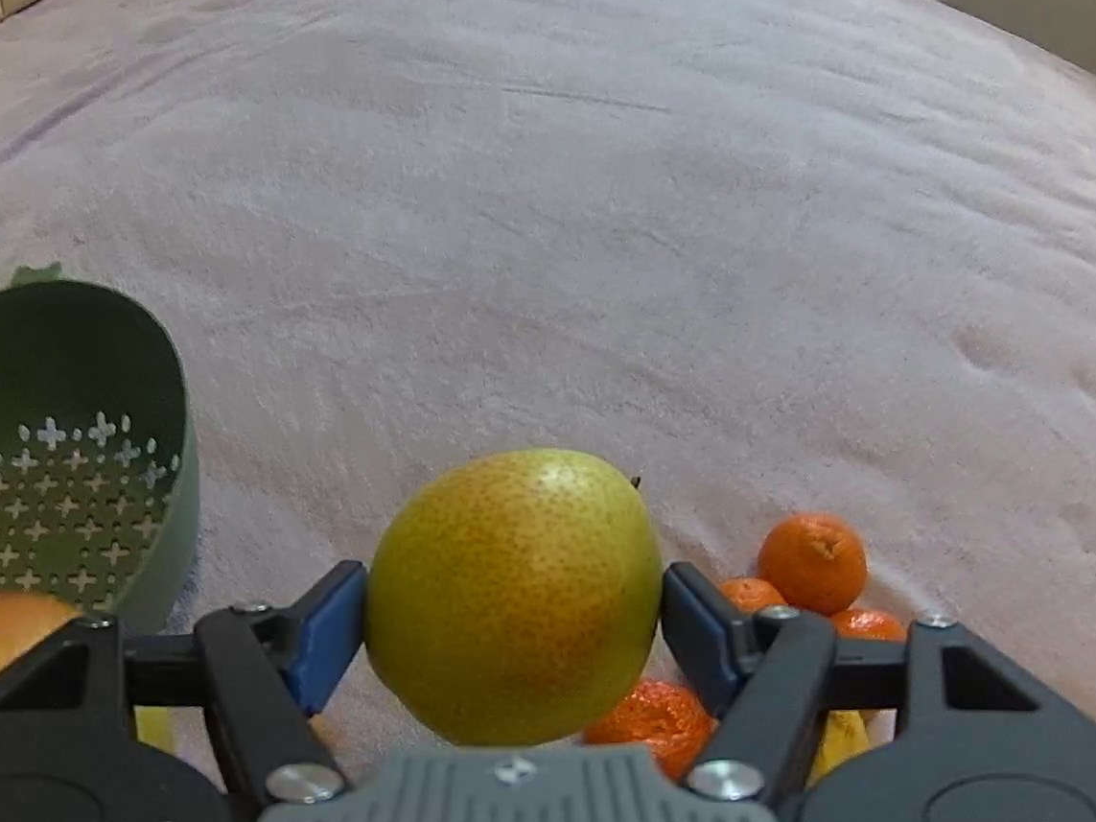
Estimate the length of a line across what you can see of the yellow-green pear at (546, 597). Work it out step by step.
Physical size: about 5.5 cm
Edges: (365, 597), (660, 597)
Size in the image = 660 - 365 = 295 px
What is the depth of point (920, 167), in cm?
56.2
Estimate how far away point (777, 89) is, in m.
0.636
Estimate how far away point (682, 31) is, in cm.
72.6
